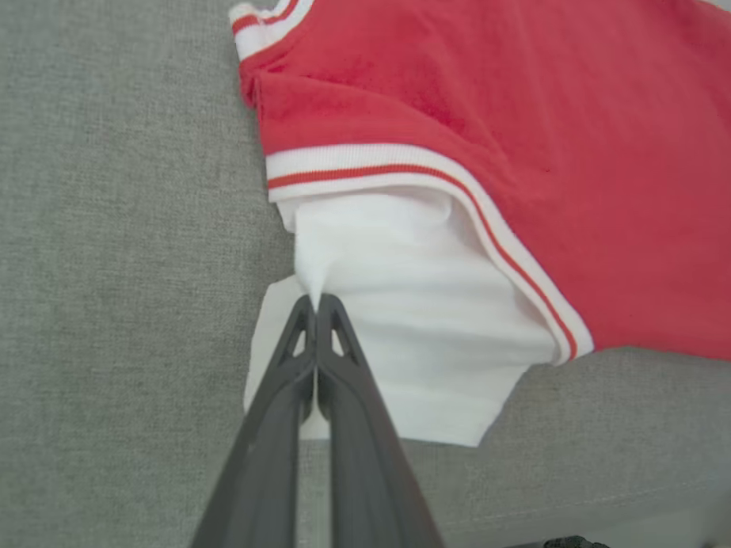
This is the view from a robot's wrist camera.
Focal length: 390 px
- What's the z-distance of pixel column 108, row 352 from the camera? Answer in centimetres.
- 11.1 cm
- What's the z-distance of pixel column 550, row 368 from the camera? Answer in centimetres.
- 18.0 cm
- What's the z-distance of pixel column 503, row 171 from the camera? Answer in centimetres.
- 17.2 cm
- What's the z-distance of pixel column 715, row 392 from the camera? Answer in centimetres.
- 23.1 cm
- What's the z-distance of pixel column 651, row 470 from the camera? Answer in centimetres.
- 21.4 cm
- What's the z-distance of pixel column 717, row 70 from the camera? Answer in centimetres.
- 26.1 cm
